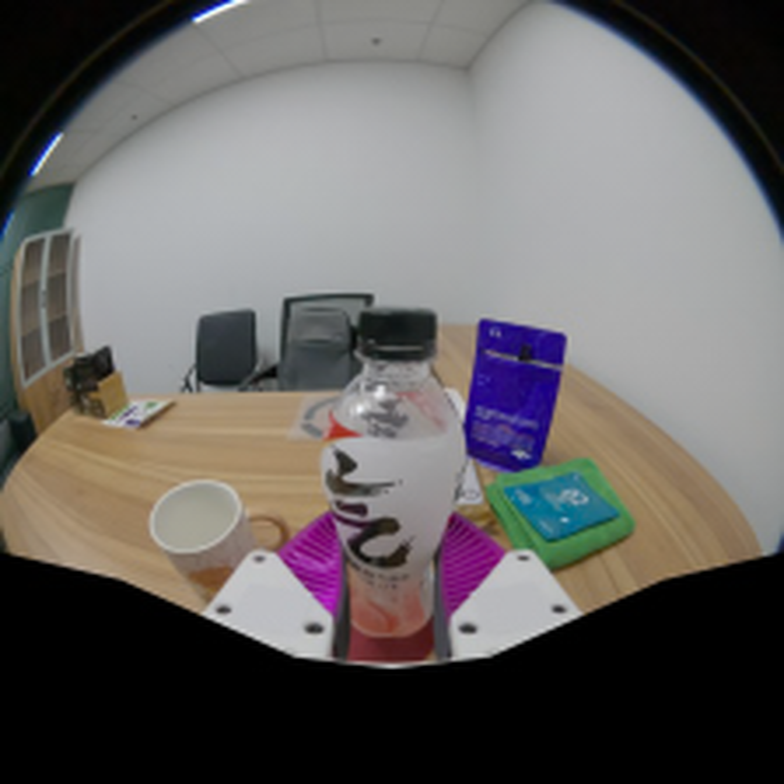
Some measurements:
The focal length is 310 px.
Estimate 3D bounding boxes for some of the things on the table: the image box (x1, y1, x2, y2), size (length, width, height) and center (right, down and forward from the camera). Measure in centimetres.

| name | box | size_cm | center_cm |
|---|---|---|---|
| green cloth | [486, 458, 634, 570] | [17.3, 9.9, 2.9] | [19.0, 14.6, 27.4] |

